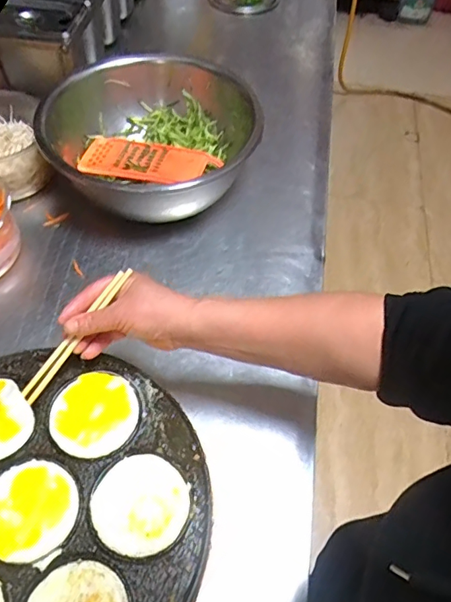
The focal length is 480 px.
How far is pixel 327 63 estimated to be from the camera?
106.0cm

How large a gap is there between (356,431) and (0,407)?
104.2 centimetres

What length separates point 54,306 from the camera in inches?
26.39

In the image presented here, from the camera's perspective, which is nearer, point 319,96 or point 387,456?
point 319,96

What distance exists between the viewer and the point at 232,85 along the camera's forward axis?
792 millimetres

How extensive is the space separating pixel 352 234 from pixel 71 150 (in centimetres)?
125.6

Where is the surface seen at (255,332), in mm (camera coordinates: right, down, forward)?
(28, 29, 445)

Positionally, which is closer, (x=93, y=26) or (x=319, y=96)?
(x=93, y=26)

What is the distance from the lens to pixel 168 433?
0.482 meters

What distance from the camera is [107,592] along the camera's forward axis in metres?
0.402

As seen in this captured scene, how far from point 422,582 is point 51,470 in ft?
1.102

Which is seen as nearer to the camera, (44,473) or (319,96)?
(44,473)

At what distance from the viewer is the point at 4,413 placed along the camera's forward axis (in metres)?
0.481

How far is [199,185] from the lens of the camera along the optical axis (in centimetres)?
69.3

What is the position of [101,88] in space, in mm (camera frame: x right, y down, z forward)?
(-205, -351, 791)

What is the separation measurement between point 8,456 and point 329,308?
0.334 metres

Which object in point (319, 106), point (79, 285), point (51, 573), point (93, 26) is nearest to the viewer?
point (51, 573)

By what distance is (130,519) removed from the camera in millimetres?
437

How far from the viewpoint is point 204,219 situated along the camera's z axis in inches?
30.78

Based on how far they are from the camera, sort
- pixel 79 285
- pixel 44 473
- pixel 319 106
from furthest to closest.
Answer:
pixel 319 106, pixel 79 285, pixel 44 473

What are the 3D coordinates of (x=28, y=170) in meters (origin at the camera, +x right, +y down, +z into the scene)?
(-0.310, -0.205, 0.754)

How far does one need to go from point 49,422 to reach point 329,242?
1.492m

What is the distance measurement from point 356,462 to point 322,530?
196 mm
